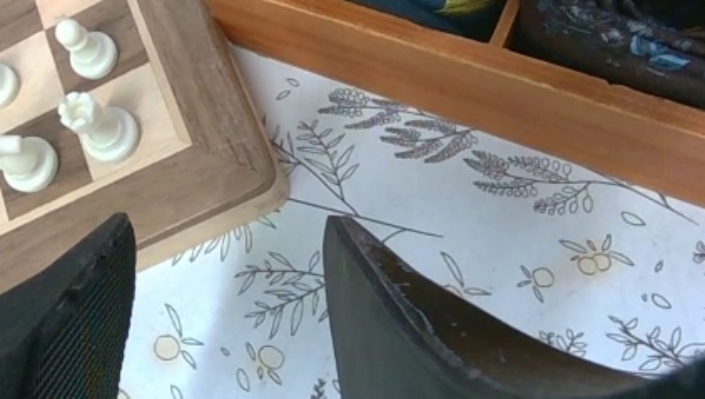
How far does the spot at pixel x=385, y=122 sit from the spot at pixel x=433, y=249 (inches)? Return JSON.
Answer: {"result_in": 1.7}
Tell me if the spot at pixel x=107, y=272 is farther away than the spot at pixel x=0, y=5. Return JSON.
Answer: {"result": false}
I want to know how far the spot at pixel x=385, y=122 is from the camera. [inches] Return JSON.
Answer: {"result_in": 9.4}
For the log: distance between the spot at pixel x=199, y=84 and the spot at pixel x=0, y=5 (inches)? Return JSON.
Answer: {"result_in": 3.3}
